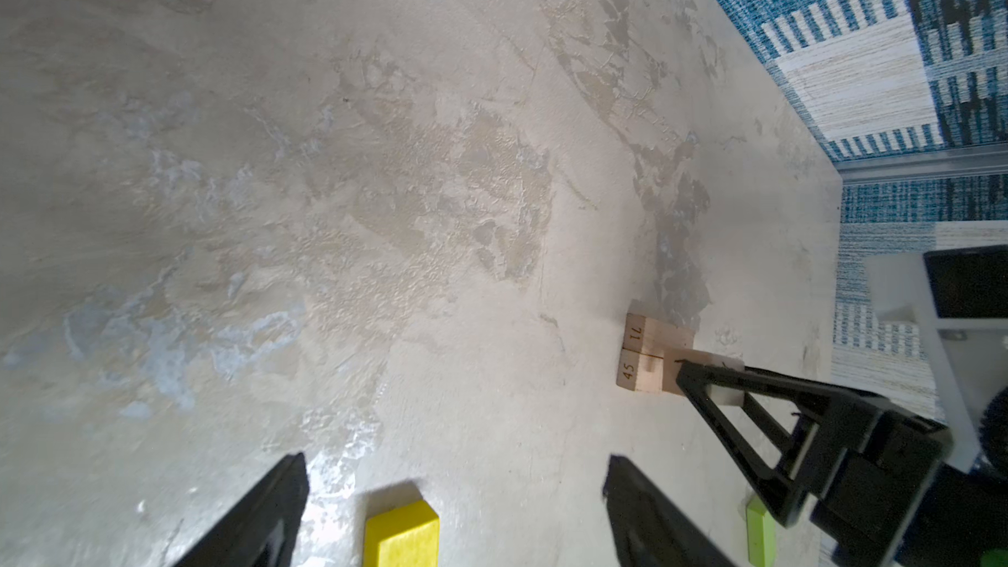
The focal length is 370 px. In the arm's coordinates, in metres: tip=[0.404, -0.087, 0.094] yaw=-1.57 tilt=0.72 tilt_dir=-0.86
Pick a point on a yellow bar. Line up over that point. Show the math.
Yellow bar: pixel (403, 536)
Spot straight below the gripper: (349, 354)
Offset right in the picture ≈ 0.017 m
Offset up in the picture ≈ -0.073 m
Picture right, in the arm's axes = (cos(yaw), sin(yaw)) = (cos(-1.57), sin(-1.57)) = (0.001, -1.000)
Picture up, in the arm's axes = (-sin(yaw), cos(yaw)) = (1.000, 0.001)
Move = offset right · picture right + offset up · picture up = 0.017 · (0.001, -1.000) + (-0.073) · (1.000, 0.001) = (-0.073, -0.017) m
New position = tip + move = (0.404, -0.087) + (-0.073, -0.017) = (0.331, -0.104) m
Length of the move = √((-0.073)² + (-0.017)²) = 0.075 m
Lined up before moving (within 0.02 m)? 0.075 ≥ 0.02, so no
